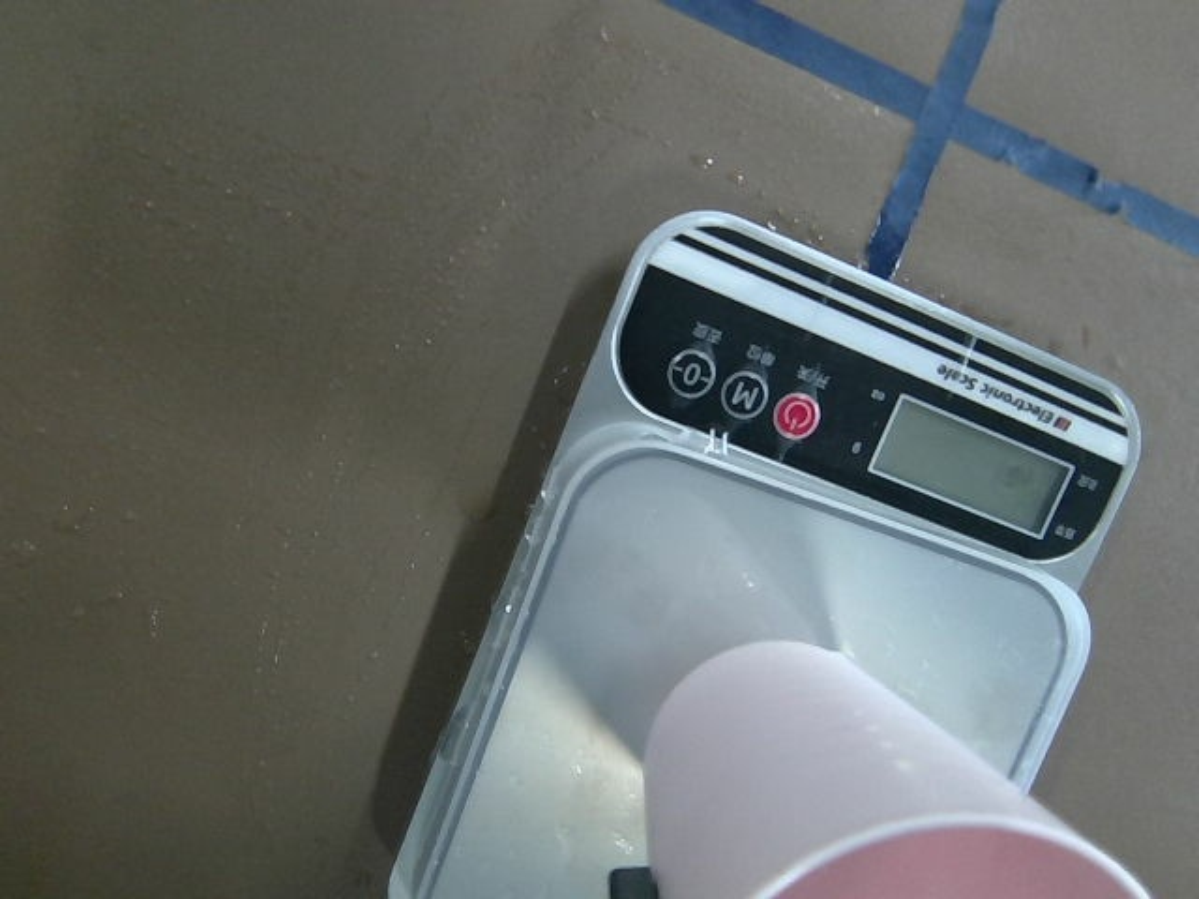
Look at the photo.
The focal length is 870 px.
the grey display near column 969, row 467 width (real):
2 cm
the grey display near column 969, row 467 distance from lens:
23 cm
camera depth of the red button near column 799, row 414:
22 cm
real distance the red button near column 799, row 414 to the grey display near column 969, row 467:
5 cm
